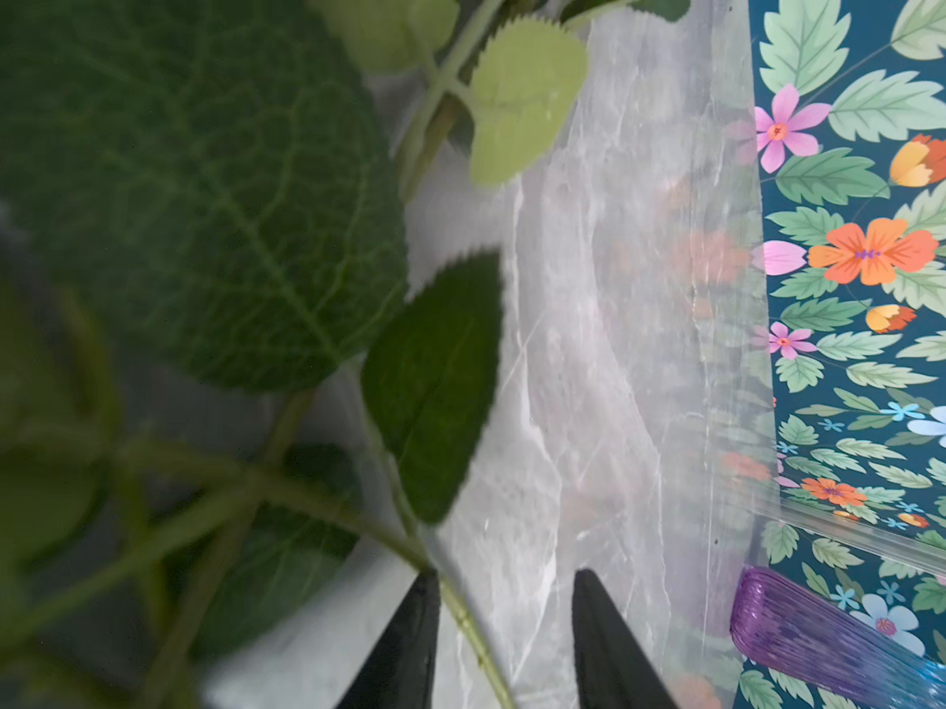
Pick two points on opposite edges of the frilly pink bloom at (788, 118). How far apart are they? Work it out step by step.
Physical span ≈ 5.2 cm
Edge pixels: (777, 92), (804, 155)
Apparent span = √((804 − 777)² + (155 − 92)²) = 69 px
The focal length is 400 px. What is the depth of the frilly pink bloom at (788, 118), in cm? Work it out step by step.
Depth = focal length × physical span / apparent span = 400 × 5.2 / 69 = 30.1 cm
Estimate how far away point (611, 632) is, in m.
0.07
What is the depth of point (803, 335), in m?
0.45
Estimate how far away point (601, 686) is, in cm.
6.9
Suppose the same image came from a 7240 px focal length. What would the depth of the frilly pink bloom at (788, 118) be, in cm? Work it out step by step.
Depth = focal length × physical span / apparent span = 7240 × 5.2 / 69 = 545.6 cm
